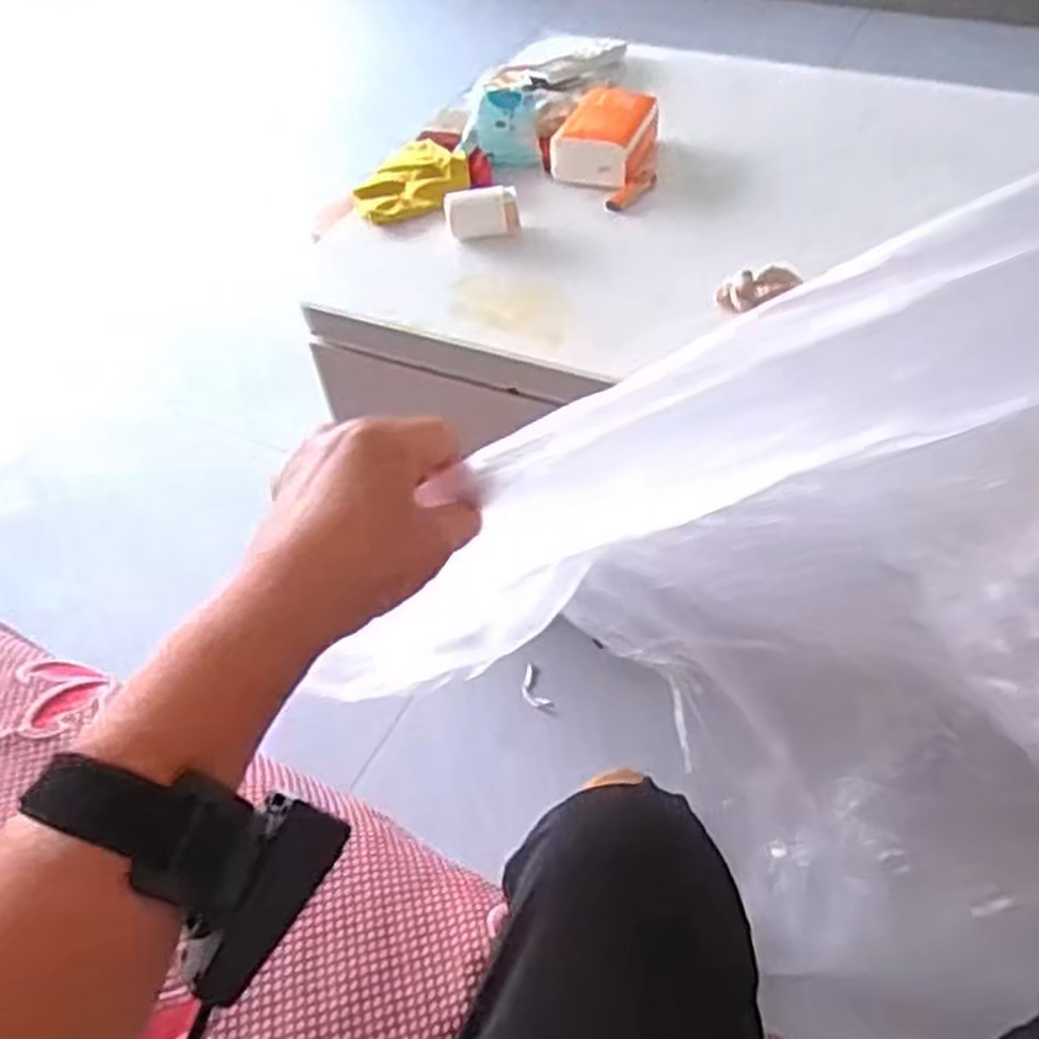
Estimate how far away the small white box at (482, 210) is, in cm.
101.6
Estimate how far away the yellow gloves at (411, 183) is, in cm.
110.1
